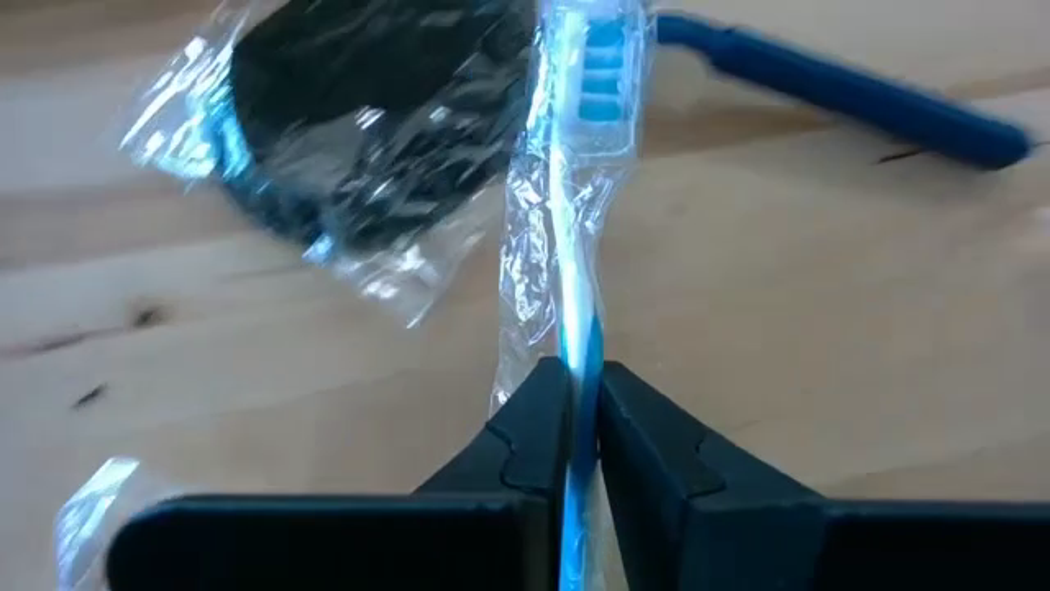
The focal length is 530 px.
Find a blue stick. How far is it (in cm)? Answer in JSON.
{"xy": [853, 102], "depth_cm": 13.5}
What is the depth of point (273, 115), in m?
0.13
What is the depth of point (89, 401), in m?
0.12
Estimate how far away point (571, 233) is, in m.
0.12
